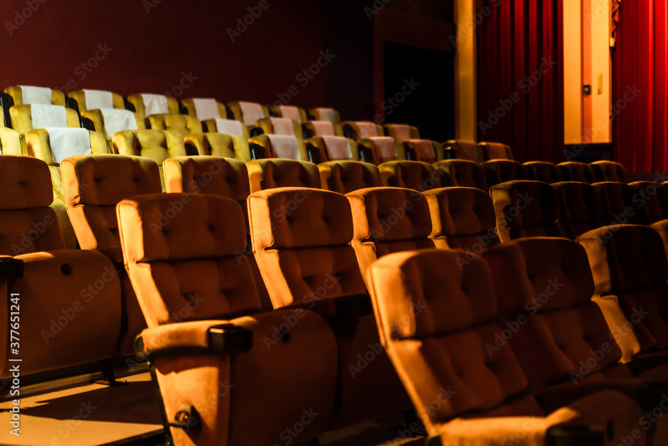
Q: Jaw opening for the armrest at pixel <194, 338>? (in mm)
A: 95 mm.
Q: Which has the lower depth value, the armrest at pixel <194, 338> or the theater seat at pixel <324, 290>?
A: The armrest.
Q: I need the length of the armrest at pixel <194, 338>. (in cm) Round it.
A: 39 cm.
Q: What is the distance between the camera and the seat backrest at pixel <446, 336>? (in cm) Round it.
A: 325 cm.
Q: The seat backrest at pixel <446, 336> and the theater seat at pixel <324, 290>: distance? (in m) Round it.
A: 1.20 m.
